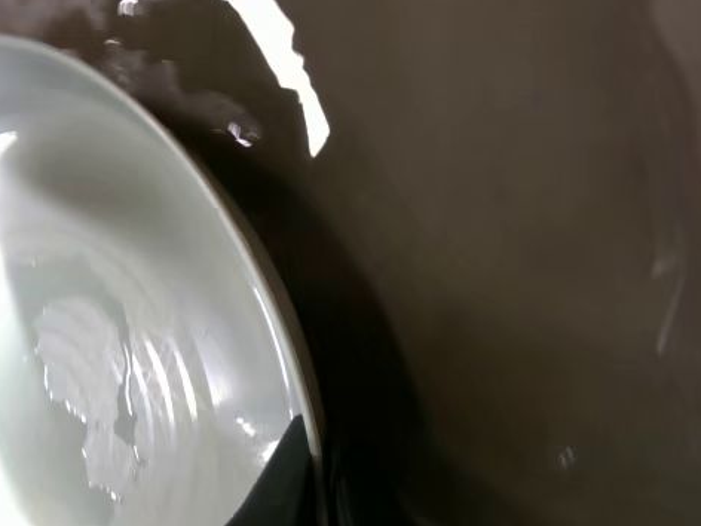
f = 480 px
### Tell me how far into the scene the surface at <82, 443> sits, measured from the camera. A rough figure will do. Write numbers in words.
One hundred twenty-three millimetres.

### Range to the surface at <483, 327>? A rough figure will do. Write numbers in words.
Eighty-eight millimetres.

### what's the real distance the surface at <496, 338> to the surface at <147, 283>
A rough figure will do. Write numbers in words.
Seventy-five millimetres.

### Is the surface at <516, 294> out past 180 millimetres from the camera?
Nope.

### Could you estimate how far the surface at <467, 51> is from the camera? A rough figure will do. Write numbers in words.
Eighty-four millimetres.

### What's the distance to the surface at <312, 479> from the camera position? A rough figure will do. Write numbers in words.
Seventy-four millimetres.

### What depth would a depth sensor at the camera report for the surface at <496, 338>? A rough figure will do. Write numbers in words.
Eighty-seven millimetres.

